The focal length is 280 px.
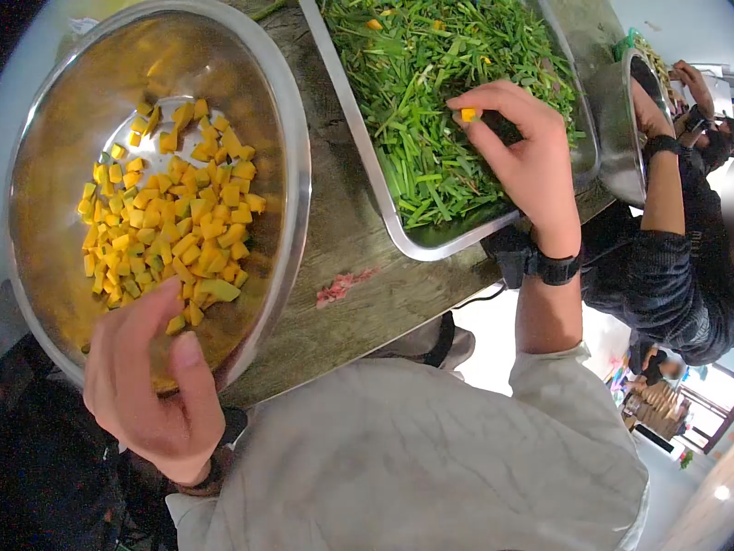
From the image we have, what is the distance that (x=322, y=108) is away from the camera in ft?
0.740

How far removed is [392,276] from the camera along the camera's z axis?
28.4 cm

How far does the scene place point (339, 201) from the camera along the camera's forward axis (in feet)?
0.826

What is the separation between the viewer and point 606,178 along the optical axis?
0.288 m

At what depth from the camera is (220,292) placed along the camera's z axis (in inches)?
8.02

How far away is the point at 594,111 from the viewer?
0.791 feet

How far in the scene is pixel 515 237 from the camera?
0.822ft

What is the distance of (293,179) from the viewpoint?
0.447ft

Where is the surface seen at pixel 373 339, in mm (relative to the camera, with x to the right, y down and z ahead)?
(6, 68, 297)

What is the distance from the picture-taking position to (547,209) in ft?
0.655
